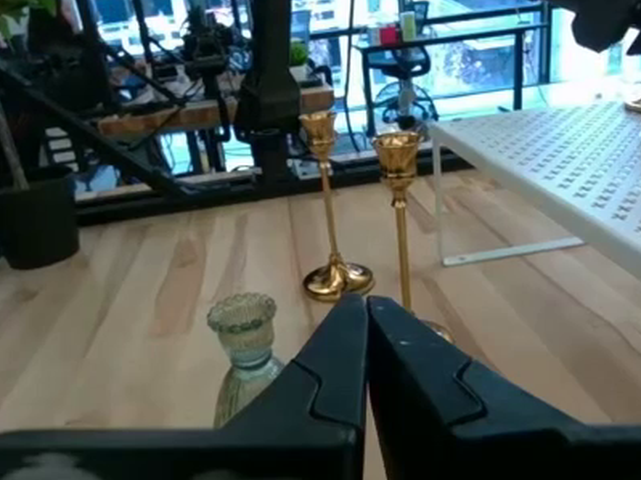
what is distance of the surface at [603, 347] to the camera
14.1 inches

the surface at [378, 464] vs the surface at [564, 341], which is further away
the surface at [564, 341]

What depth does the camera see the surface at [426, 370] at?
2.9 inches

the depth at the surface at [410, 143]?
12.9 inches

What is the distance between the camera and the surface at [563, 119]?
16.4 inches

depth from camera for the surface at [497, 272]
18.8 inches

